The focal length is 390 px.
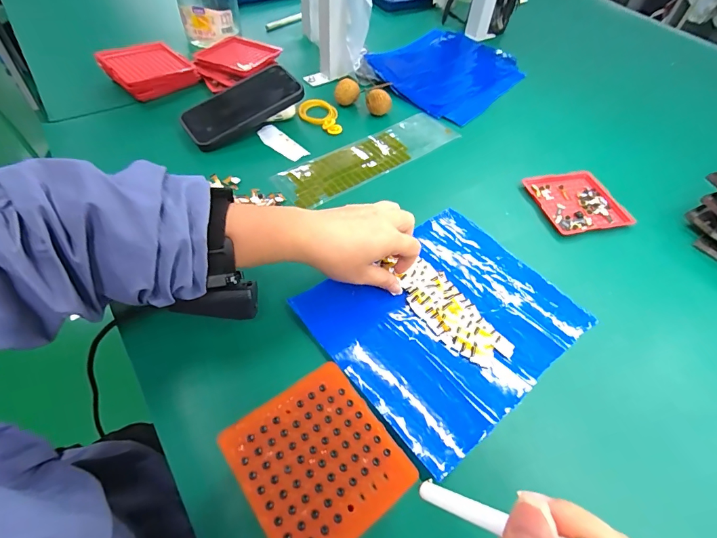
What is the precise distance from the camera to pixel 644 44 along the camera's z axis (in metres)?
0.832

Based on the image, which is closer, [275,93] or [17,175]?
[17,175]

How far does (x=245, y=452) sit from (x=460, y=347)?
204mm

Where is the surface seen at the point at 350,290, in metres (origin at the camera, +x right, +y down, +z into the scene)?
(-0.008, 0.021, 0.384)

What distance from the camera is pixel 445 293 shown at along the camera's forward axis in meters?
0.384

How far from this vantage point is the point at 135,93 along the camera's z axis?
1.710 ft

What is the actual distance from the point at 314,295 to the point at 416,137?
0.289m

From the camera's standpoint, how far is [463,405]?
1.051 ft

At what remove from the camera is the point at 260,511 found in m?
0.206

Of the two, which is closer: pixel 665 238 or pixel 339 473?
pixel 339 473

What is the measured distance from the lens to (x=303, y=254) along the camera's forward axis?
1.017ft

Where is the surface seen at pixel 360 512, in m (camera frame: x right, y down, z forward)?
(0.001, 0.132, 0.212)

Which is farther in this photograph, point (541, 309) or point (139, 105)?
point (139, 105)

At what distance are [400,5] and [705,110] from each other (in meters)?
0.650

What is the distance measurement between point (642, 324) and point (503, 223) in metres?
0.170

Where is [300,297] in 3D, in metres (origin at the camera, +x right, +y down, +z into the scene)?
(-0.055, 0.027, 0.373)

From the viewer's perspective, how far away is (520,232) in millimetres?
448

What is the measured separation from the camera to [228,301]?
1.060 feet

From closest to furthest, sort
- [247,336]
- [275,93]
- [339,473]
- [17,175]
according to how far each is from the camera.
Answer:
[339,473] → [17,175] → [247,336] → [275,93]

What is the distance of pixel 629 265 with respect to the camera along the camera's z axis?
1.361 feet

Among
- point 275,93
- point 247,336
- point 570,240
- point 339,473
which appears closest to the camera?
point 339,473

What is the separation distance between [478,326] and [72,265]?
319 mm

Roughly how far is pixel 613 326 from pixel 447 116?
38.3 cm
